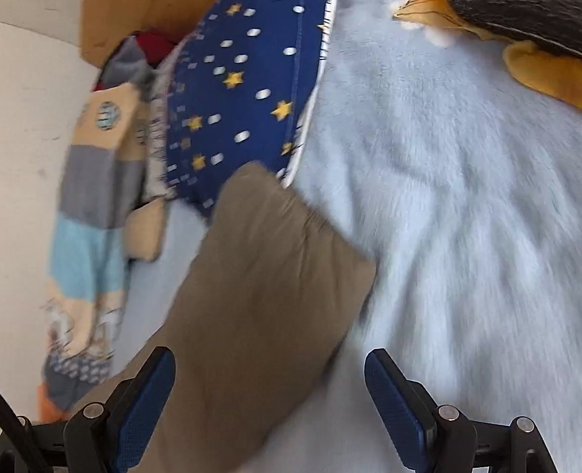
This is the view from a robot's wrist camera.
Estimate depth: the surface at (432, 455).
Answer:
approx. 0.054 metres
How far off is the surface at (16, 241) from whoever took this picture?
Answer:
approx. 0.637 metres
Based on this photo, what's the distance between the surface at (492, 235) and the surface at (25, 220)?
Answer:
approx. 1.076 metres
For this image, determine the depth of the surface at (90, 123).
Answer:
approx. 0.384 metres
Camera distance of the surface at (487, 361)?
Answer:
approx. 0.099 metres
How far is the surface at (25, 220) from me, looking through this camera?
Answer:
approx. 0.655 metres
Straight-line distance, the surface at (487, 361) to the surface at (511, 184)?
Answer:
approx. 0.084 metres
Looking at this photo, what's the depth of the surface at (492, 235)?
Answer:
approx. 0.117 metres
